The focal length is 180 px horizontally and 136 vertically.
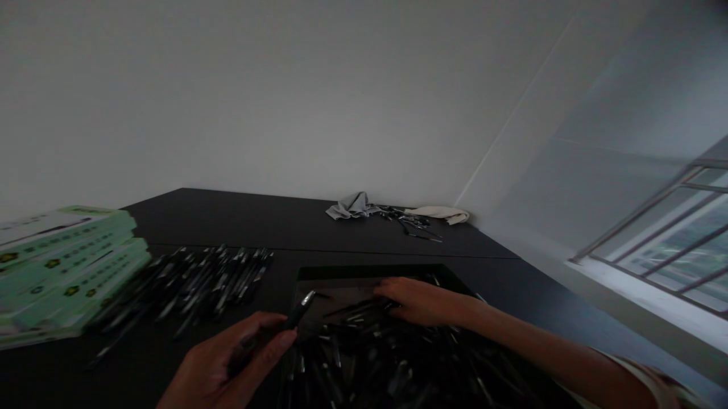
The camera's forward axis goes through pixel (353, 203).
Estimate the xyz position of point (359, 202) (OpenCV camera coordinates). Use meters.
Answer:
(0.023, -0.004, 0.730)

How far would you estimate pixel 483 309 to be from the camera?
0.21 metres

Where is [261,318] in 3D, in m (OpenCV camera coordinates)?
(-0.085, 0.138, 0.160)

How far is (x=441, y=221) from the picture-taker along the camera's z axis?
78.5cm

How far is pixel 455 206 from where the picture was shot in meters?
0.92

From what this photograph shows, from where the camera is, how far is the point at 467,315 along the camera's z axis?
205mm

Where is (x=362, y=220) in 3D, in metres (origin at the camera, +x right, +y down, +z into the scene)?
(0.031, 0.087, 0.668)

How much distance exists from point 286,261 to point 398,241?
34.8cm

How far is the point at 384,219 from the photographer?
703 mm

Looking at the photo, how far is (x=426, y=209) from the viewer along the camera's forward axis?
85.5 centimetres

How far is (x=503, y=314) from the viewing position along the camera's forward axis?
0.668ft

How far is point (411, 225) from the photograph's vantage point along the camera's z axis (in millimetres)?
682

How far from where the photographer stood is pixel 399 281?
0.27 meters
